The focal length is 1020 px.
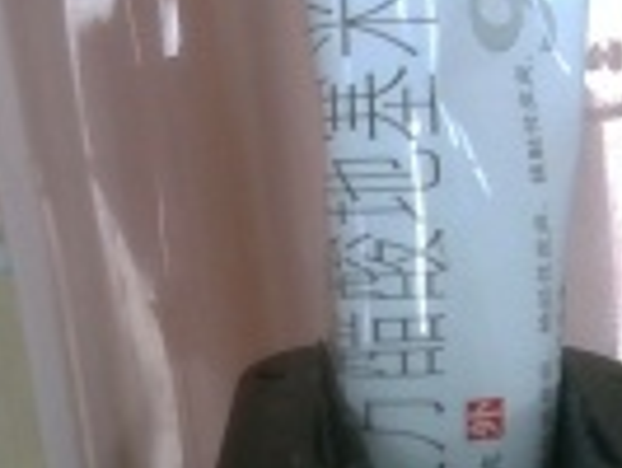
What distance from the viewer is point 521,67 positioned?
0.248ft

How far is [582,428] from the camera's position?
79 millimetres

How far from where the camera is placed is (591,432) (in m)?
0.079

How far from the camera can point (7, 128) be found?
7.8 cm

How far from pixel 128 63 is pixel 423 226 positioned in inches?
5.37

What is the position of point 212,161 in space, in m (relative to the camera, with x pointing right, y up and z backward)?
(-0.019, 0.014, -0.203)

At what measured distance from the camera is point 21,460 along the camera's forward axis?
210 mm

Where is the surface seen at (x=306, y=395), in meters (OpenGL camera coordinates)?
(0.000, -0.013, -0.083)

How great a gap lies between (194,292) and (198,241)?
0.034 feet

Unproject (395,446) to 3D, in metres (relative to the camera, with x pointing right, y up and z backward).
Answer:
(0.007, -0.017, -0.078)

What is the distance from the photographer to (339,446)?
8.1cm

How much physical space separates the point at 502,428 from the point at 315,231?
0.418 feet

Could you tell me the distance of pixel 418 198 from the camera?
76 mm

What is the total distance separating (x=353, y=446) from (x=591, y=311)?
133 millimetres

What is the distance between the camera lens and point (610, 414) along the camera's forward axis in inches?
3.14

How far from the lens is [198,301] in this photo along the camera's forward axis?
0.675 ft
